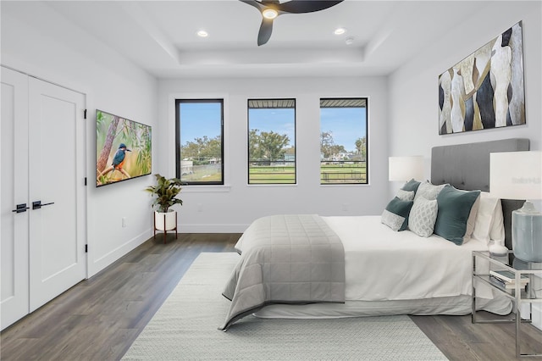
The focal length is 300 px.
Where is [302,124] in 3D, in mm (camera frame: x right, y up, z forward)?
(550, 976, 5238)

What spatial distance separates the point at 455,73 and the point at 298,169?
270 cm

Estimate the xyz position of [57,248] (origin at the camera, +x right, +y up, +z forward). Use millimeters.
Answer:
(-2022, -645, 2859)

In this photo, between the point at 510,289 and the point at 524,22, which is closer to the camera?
the point at 510,289

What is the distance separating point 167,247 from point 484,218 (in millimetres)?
3853

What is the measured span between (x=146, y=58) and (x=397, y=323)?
4347 mm

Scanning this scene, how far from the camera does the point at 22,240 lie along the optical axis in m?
2.45

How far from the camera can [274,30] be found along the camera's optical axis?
12.6ft

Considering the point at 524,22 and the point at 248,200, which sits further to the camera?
the point at 248,200

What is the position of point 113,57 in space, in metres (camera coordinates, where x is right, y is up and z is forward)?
(-1.99, 1.56, 3.82)

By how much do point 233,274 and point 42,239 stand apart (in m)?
1.77

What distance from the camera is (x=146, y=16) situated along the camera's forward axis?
3377 mm

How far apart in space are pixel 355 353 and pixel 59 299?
261cm

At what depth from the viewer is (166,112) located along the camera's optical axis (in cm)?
524

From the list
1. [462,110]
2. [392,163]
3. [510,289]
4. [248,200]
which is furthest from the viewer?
[248,200]

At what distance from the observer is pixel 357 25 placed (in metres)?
3.73

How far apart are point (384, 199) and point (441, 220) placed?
2.73 m

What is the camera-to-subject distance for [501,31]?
8.51 feet

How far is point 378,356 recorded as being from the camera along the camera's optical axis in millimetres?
1923

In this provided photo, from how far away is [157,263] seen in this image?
12.3ft

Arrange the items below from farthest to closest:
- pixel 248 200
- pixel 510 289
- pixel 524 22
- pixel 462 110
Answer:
pixel 248 200
pixel 462 110
pixel 524 22
pixel 510 289

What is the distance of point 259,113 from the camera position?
539cm

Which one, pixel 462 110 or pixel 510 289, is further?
pixel 462 110
